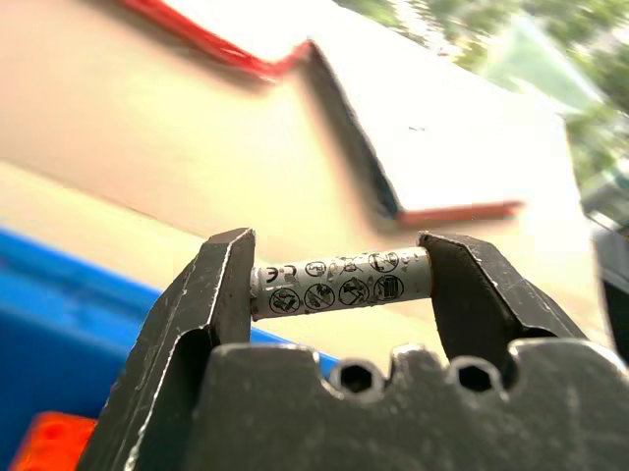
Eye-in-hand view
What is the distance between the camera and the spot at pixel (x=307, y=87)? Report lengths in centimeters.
About 38cm.
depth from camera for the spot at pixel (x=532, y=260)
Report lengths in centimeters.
Somewhere near 38cm.
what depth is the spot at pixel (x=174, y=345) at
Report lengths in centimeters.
Looks like 6cm.
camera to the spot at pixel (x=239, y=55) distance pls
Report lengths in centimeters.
Maybe 34cm.
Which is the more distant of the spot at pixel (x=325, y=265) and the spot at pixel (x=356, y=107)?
The more distant is the spot at pixel (x=356, y=107).
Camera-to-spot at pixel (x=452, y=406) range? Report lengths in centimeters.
It's 5cm away.
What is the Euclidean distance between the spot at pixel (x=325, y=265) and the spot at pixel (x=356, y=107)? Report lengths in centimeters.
I'd say 28cm.
